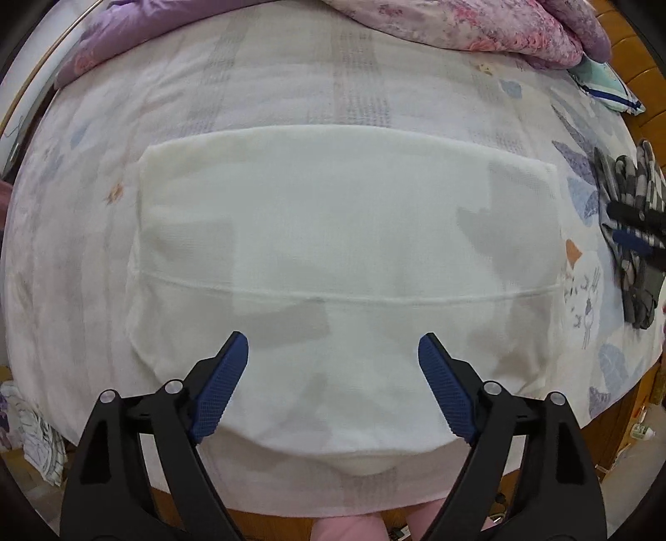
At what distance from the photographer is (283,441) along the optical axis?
0.655ft

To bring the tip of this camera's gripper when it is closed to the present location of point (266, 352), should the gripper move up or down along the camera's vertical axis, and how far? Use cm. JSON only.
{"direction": "down", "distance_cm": 4.2}

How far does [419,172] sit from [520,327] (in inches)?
7.86

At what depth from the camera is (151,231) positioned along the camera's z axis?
0.717 ft

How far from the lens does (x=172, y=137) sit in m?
0.23

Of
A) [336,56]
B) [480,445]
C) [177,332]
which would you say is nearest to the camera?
[480,445]

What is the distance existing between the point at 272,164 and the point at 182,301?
0.16 m

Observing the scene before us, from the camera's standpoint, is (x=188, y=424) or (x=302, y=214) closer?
(x=188, y=424)

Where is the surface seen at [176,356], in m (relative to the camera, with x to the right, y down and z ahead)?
(-0.155, 0.089, 0.206)

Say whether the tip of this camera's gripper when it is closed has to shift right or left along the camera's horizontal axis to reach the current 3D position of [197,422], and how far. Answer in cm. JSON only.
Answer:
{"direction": "left", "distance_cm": 4.3}

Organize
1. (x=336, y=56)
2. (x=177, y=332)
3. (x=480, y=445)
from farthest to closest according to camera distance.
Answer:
(x=336, y=56) → (x=177, y=332) → (x=480, y=445)

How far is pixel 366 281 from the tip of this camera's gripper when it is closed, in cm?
9.6

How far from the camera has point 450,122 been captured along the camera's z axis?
26.0 centimetres

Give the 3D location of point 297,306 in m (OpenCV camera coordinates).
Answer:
(-0.031, 0.034, 0.215)

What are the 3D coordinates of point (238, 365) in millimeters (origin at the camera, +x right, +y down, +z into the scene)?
(-44, 46, 105)

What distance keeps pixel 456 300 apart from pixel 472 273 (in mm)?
32

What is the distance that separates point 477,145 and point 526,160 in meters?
0.08

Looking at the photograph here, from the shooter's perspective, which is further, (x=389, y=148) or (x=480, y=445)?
(x=389, y=148)

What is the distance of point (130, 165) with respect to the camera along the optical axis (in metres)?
0.23

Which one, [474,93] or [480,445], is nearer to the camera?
[480,445]

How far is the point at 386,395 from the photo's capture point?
0.692 ft

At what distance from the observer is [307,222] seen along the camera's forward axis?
225mm

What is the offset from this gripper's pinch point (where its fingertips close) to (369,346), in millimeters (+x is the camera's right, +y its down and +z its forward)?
(32, 36, 84)

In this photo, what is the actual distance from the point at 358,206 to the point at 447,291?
4.50 inches

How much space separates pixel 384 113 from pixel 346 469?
386 millimetres

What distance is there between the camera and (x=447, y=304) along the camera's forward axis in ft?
0.72

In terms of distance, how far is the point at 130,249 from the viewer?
0.707ft
